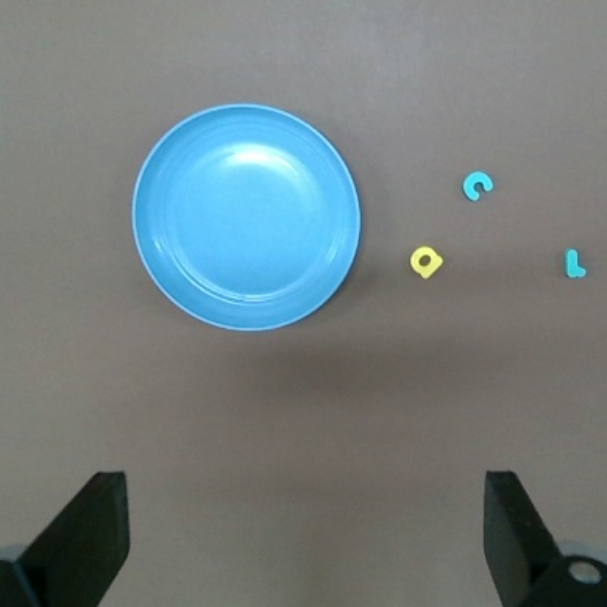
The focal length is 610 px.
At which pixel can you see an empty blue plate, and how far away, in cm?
column 245, row 217, 54.0 cm
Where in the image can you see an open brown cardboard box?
not in this picture
